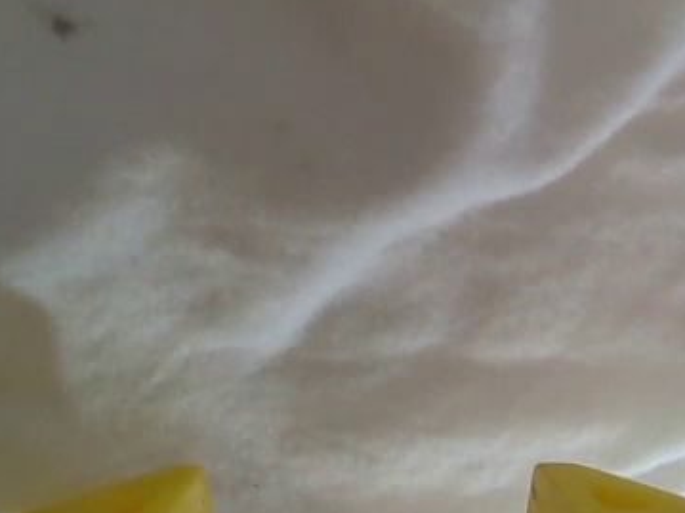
(1) How far away from the viewer does the spot at pixel (x=325, y=279) sit in centimeters?
Solution: about 10.0 centimetres
(2) What's the depth of the spot at pixel (x=138, y=138) in this frame in centimeters?
Solution: about 8.3 centimetres
(3) Which object has the greater depth, the spot at pixel (x=189, y=391) or the spot at pixel (x=163, y=58)?
Solution: the spot at pixel (x=189, y=391)
(4) the depth at the spot at pixel (x=443, y=41) in centimeters?
Solution: about 8.6 centimetres
(5) The spot at pixel (x=626, y=92) is less than 5 centimetres from camera, true? Return a boolean.
Solution: false
(6) Range to the spot at pixel (x=220, y=128) in centimeters?
Solution: about 8.4 centimetres
(7) Give me the direct distance from the spot at pixel (x=443, y=41) to the spot at pixel (x=325, y=279). Report lengths in centimeters.
Solution: about 3.4 centimetres
